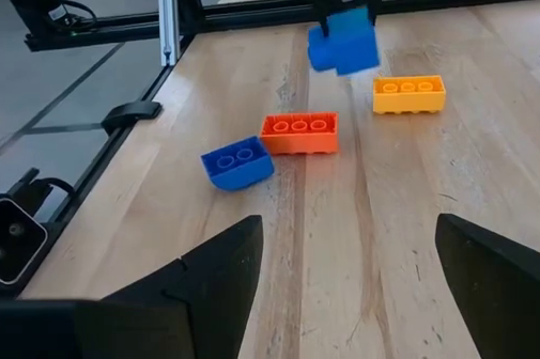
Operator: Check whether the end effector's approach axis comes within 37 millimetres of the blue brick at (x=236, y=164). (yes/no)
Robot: no
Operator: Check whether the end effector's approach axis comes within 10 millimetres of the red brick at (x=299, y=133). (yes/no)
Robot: no
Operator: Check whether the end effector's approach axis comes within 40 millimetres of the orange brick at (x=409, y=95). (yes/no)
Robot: no
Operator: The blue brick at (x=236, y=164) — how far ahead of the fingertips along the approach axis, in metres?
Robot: 0.161 metres
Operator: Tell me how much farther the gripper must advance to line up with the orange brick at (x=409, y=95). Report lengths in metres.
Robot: 0.225 metres
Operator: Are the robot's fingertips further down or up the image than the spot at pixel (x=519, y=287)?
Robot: up
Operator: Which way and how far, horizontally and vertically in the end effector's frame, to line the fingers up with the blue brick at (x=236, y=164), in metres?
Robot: 0.072 metres to the left; 0.036 metres down
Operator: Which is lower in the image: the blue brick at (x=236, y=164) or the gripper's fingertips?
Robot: the gripper's fingertips
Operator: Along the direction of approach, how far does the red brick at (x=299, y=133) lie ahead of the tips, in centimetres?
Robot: 18.5 centimetres
